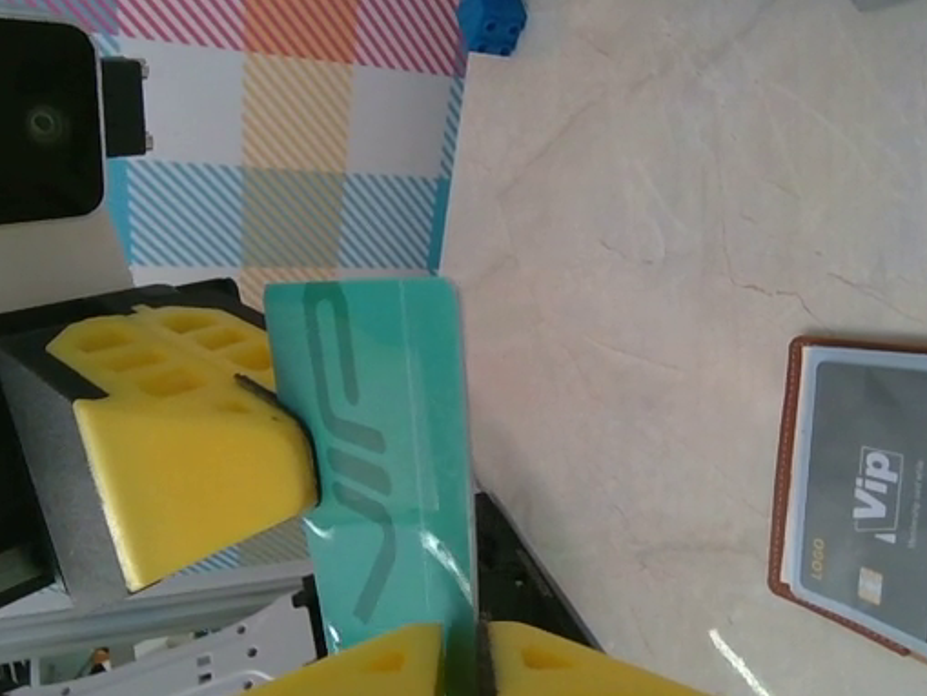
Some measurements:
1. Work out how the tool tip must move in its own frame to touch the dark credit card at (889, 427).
It's 14.2 centimeters to the right, 4.2 centimeters down and 13.7 centimeters forward in the gripper's frame.
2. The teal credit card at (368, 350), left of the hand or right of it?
I'd say left.
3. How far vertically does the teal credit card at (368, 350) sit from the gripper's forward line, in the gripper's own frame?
Looks like 3.3 centimeters up.
